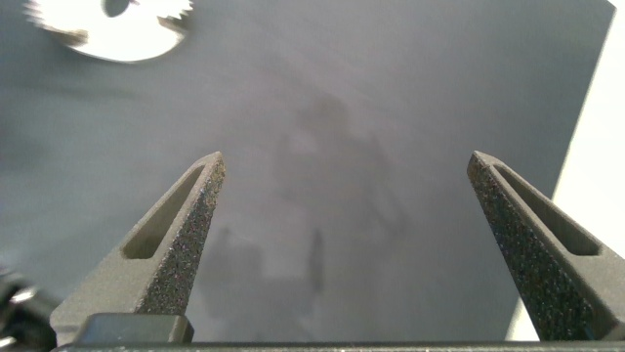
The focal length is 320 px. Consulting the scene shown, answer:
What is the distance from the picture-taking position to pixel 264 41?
0.308 m

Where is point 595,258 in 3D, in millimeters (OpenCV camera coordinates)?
(66, 19, 74)

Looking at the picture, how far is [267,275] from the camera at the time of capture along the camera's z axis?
0.224m

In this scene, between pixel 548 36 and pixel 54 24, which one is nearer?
pixel 548 36

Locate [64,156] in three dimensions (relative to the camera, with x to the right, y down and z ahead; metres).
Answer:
(-0.215, -0.017, 0.269)

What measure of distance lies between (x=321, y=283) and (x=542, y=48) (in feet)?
0.959

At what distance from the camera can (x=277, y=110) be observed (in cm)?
27.7

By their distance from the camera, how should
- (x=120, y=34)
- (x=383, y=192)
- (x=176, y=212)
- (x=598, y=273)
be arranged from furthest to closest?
(x=120, y=34) > (x=383, y=192) > (x=176, y=212) > (x=598, y=273)

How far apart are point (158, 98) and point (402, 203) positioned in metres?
0.233

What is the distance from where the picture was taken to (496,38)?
0.298 meters

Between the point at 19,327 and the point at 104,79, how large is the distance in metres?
0.211

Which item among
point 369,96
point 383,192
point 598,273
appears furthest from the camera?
point 369,96

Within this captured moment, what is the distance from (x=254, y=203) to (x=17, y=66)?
281 mm

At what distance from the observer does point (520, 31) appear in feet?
0.986

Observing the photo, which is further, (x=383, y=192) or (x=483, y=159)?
(x=383, y=192)

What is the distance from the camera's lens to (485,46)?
29.5cm

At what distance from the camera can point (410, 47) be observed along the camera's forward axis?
29.7cm

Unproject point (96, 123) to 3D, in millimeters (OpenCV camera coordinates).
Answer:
(-196, -47, 280)

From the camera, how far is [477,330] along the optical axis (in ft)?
0.689

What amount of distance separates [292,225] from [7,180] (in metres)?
0.243

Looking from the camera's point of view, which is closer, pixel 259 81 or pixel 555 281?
pixel 555 281

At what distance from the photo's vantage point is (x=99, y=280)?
0.070 meters

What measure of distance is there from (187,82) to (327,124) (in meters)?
0.137
